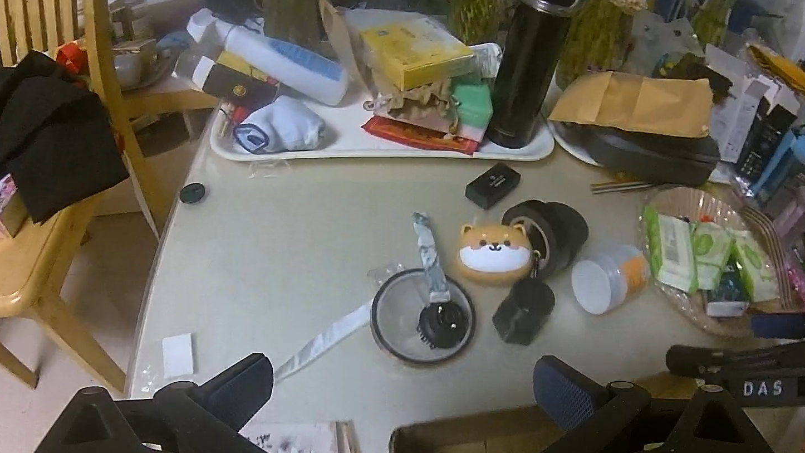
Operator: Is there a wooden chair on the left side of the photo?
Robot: Yes, there is a wooden chair on the left side.
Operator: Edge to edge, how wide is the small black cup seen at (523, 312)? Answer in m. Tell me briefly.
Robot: roughly 0.038 metres
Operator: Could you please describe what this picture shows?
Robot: The picture shows a cluttered table holding a round clear-sided container, an orange-and-white case with an animal face, black items, and a white tray of assorted goods, with a wooden chair to the left and black gripper fingers at the bottom.
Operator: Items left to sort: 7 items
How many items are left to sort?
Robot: There are 7 items left to sort.
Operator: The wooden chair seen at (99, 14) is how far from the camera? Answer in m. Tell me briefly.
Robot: It's roughly 0.420 metres from the lens.
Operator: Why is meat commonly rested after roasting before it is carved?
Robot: Resting helps the meat retain its juices when it is carved.
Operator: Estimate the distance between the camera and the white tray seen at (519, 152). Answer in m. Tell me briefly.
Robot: I'd estimate 0.483 metres.
